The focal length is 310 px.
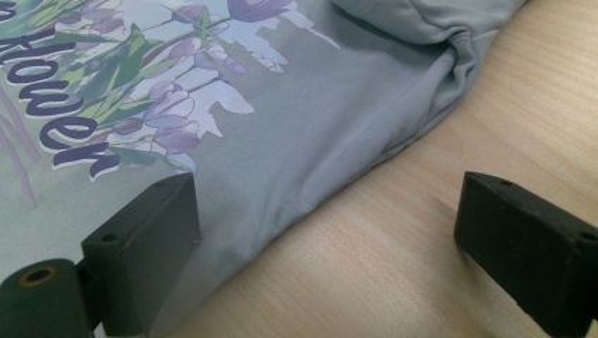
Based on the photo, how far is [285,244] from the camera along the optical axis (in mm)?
100

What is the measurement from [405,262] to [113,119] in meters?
0.122

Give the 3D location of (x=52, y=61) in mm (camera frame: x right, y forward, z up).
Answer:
(-113, 140, 50)

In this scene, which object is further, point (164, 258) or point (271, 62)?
point (271, 62)

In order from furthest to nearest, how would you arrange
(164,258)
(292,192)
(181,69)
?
1. (181,69)
2. (292,192)
3. (164,258)

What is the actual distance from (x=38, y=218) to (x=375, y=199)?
11.6 centimetres

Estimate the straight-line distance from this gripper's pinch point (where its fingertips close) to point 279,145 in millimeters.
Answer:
23

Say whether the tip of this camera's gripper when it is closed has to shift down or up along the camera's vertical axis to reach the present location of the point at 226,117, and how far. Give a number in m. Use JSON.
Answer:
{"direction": "up", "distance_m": 0.029}

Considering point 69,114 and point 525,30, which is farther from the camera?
point 525,30

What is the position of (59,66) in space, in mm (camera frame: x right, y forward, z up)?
(-108, 138, 47)

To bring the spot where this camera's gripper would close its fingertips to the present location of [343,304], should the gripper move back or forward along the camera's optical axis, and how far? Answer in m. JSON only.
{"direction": "back", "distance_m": 0.022}

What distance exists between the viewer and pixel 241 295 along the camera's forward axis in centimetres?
9.2

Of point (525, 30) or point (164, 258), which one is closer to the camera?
point (164, 258)

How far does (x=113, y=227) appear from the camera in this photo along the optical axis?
6.2 cm

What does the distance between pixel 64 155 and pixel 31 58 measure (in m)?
0.064

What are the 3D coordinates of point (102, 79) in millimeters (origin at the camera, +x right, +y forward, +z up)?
(-86, 133, 39)

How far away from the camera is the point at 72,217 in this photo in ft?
0.342

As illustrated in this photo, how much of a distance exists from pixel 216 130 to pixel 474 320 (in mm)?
106

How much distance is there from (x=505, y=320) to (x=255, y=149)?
0.311 ft

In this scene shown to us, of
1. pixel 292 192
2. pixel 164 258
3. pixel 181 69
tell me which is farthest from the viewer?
pixel 181 69

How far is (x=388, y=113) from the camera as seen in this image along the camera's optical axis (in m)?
0.112

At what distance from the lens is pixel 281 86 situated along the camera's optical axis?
0.420 ft

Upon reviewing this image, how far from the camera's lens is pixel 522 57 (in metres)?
0.137

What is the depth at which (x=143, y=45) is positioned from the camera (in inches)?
5.54

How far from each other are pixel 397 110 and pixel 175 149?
0.274ft

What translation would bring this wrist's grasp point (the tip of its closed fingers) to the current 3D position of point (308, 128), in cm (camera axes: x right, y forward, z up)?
(-0.5, 0.6, 2.4)

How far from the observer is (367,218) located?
4.05 inches
